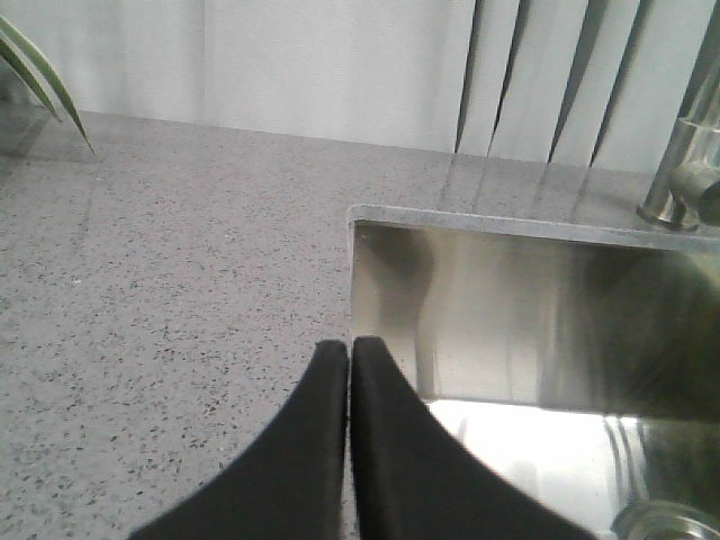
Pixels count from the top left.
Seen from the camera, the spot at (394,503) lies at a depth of 2.5 inches.
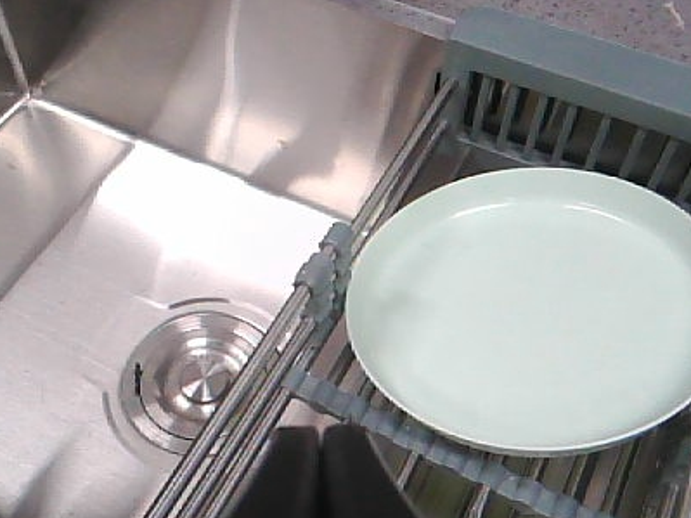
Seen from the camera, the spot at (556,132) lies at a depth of 19.5 inches.
